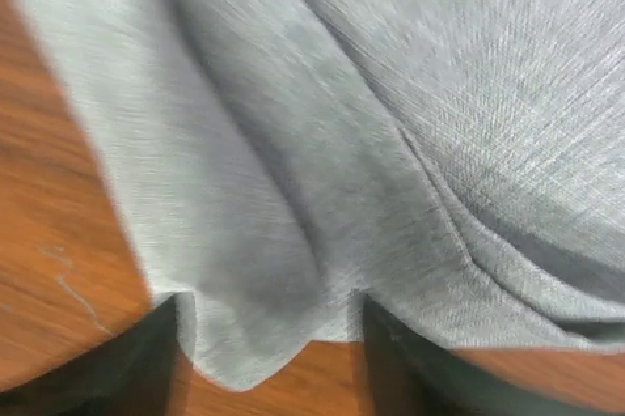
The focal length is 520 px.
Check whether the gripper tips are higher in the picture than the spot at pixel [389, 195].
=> no
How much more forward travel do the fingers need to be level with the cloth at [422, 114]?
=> 3.3 cm
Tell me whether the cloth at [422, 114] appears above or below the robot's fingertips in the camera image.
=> above
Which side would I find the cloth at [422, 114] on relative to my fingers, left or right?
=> right
